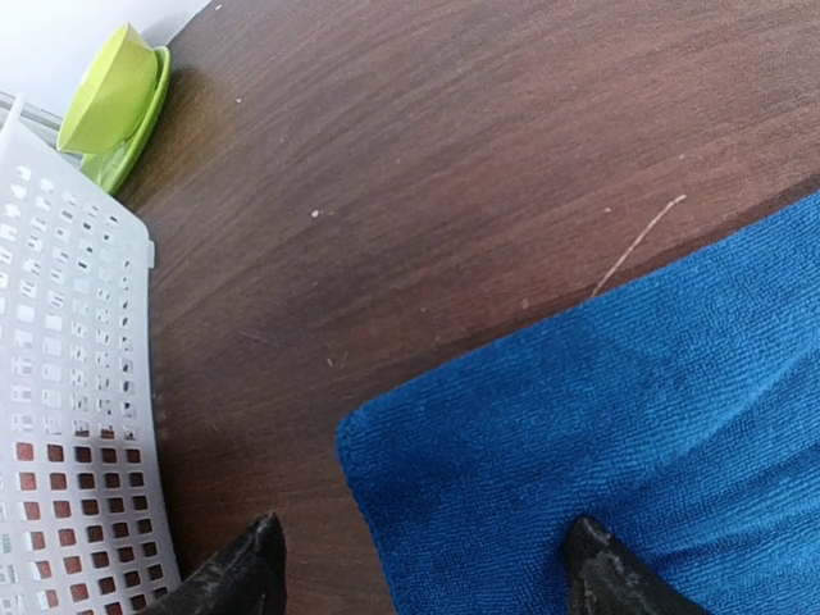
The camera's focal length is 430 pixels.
Which way should the royal blue towel seen at (654, 410) slide to get farther from the centre of the photo, left or right?
right
Which way should the camera pan to bring the lime-green bowl seen at (109, 103) to the middle of the frame: right or left?
left
Suppose you stand behind the camera facing the same way. Which shoulder, left or right, is the lime-green bowl seen at (109, 103) closer to?
left
